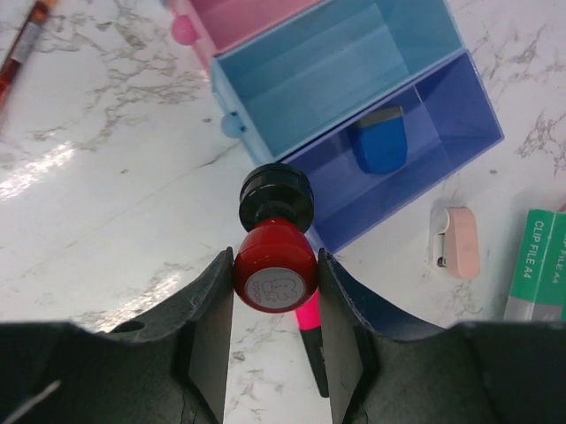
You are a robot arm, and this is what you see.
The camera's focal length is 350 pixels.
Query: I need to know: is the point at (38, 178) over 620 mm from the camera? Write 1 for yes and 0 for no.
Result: 0
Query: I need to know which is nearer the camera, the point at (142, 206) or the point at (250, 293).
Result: The point at (250, 293) is closest.
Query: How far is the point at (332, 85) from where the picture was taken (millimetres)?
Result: Depth: 299 mm.
